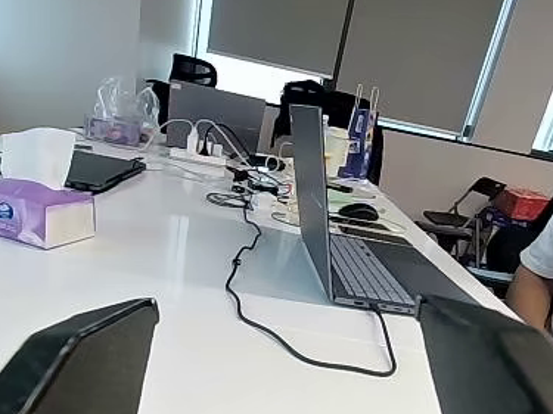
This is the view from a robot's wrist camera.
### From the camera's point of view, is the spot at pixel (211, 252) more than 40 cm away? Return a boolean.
True

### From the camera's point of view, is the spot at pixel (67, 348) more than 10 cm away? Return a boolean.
False

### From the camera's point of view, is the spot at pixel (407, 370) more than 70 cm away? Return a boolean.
False

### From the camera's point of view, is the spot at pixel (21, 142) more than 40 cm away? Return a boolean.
True

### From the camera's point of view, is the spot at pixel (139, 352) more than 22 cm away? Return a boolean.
False

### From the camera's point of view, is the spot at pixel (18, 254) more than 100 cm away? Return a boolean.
False

